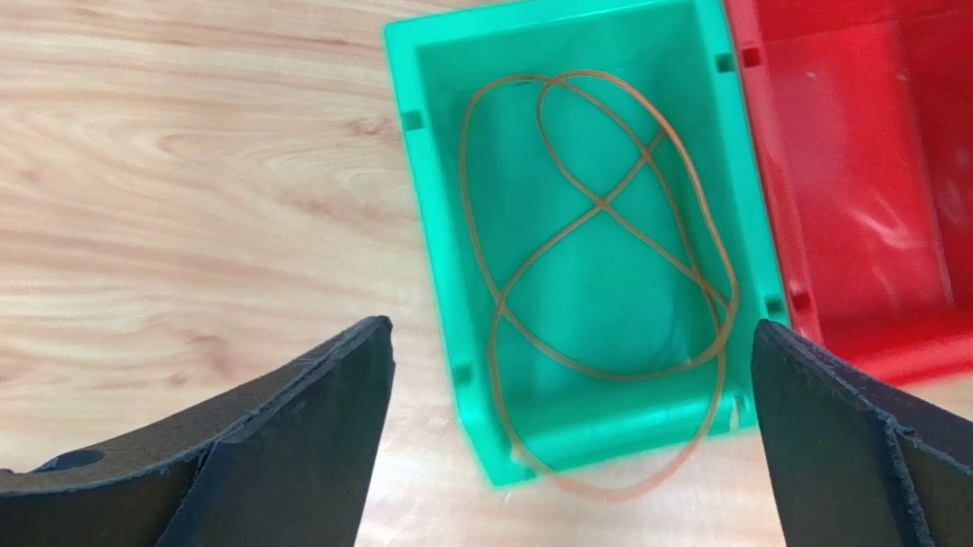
<question>How far should the hand move laterally to line up with the green plastic bin at (605, 301)?</question>
<answer>Laterally, the green plastic bin at (605, 301) lies away from the gripper tips by 1.3 cm right.</answer>
<question>What forward advance puts the fingertips level with the green plastic bin at (605, 301)?</question>
<answer>The green plastic bin at (605, 301) lies ahead of the gripper tips, along the gripper axis, by 10.3 cm.</answer>
